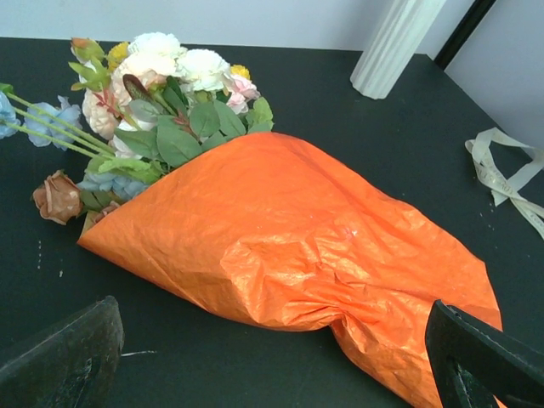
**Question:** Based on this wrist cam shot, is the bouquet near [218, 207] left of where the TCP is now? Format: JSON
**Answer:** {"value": true}

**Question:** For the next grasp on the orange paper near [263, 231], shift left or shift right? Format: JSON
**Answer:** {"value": "left"}

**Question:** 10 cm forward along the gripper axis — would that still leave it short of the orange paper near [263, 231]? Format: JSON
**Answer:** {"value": true}

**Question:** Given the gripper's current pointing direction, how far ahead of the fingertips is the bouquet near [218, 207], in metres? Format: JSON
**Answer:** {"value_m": 0.198}

